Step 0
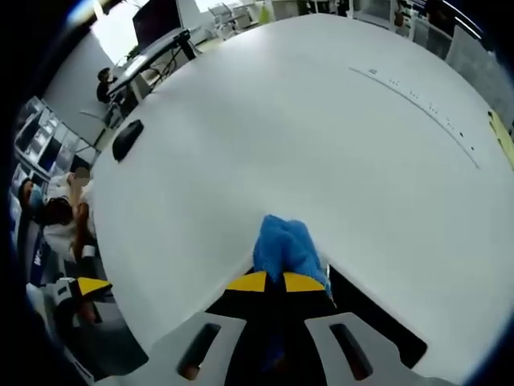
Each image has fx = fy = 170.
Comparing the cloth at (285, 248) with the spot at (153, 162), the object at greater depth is the spot at (153, 162).
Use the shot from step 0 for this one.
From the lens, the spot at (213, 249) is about 0.155 m away.
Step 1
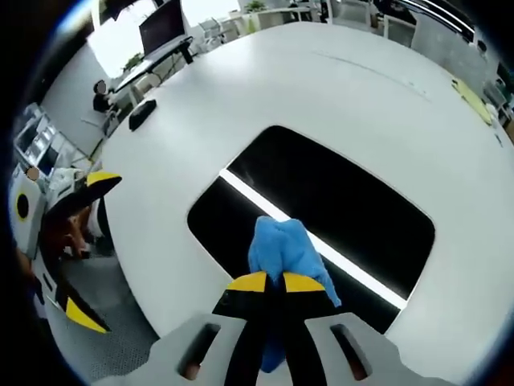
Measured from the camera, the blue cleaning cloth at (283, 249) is 0.112 m away.
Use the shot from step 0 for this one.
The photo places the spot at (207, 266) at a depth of 0.150 m.
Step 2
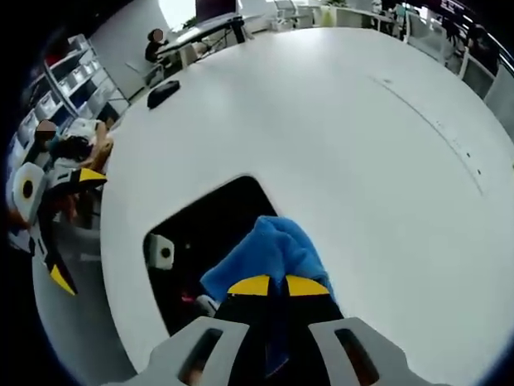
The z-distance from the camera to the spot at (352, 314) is 0.101 m.
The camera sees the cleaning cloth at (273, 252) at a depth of 0.115 m.
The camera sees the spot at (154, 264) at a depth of 0.161 m.
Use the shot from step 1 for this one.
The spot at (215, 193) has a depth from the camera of 0.174 m.
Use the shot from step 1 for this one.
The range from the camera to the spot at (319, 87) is 0.224 m.
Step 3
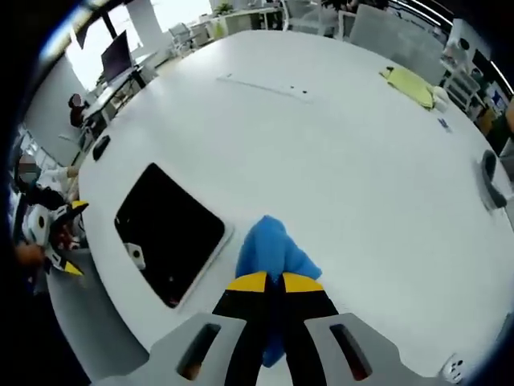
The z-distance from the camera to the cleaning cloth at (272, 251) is 0.119 m.
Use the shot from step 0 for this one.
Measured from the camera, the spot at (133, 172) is 0.229 m away.
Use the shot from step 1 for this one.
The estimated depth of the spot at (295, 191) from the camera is 0.157 m.
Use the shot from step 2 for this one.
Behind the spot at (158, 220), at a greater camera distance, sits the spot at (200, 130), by 0.052 m.
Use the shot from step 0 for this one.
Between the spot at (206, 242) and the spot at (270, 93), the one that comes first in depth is the spot at (206, 242).
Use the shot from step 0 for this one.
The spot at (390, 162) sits 0.147 m from the camera.
